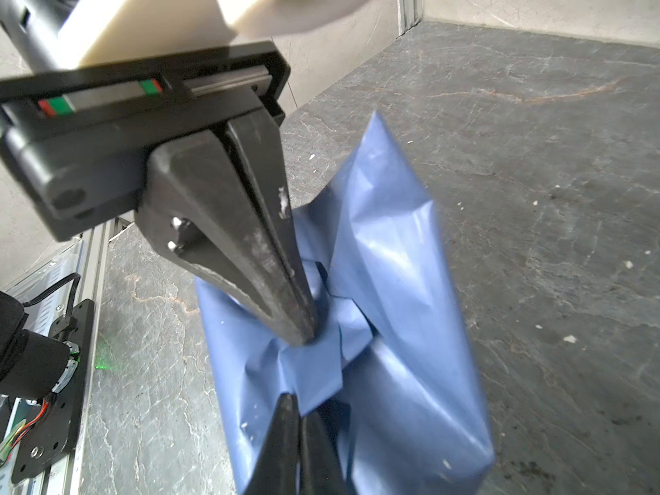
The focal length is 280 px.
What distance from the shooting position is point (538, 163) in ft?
0.947

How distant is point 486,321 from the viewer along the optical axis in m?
0.223

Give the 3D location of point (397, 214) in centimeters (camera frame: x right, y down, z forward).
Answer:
(1.9, -0.9, 8.4)

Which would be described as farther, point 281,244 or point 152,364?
point 152,364

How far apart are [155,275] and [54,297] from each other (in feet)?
0.694

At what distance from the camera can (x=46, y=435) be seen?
0.263m

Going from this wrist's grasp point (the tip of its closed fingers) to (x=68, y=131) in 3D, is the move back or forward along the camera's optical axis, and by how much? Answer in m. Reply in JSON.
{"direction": "back", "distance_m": 0.031}

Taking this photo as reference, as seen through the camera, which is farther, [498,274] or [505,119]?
[505,119]

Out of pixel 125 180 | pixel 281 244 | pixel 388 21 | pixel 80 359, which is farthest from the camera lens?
pixel 388 21

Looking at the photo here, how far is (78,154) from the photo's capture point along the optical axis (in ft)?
0.208

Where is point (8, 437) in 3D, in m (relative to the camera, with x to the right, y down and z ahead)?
(-0.361, 0.200, 0.272)

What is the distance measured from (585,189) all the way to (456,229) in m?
0.103

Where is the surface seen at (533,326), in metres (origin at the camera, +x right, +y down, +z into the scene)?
(0.142, 0.052, 0.213)

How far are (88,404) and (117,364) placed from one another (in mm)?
46

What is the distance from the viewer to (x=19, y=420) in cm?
28.2

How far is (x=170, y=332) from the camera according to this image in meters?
0.306

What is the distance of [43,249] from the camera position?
498 millimetres

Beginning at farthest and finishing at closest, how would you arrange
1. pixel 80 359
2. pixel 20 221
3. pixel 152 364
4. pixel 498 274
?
pixel 20 221 > pixel 80 359 > pixel 152 364 > pixel 498 274

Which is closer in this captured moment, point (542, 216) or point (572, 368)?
point (572, 368)

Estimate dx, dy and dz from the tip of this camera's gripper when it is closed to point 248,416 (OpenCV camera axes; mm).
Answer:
(-19, 5, 1)

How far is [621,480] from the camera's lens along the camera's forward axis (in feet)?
0.538

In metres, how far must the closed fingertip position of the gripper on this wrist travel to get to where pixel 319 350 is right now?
0.019

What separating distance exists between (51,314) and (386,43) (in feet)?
2.572

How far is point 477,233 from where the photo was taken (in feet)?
0.872

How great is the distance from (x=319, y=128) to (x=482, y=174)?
9.86 inches

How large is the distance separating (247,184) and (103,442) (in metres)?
0.324

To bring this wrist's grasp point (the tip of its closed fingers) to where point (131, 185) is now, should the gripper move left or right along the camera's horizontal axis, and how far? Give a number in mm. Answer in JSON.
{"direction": "left", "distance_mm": 51}
